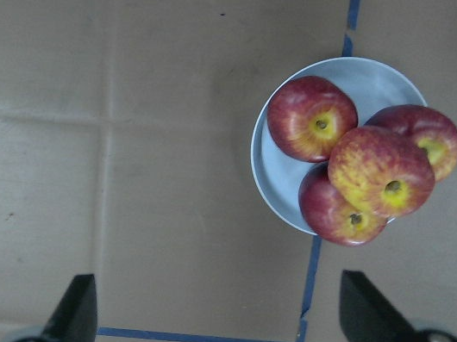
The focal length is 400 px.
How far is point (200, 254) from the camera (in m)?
0.428
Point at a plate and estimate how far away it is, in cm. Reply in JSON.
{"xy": [371, 82], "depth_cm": 39.0}
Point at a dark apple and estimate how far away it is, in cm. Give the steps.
Pixel: (346, 226)
Opposite edges: (302, 181), (368, 241)
Size in pixels = sqrt((368 - 302)**2 + (241 - 181)**2) = 89 px
True size ~ 7.6 cm
Depth = focal length * true size / size in pixels = 400 * 7.6 / 89 = 34.2 cm
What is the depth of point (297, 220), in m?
0.402
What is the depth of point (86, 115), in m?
0.404
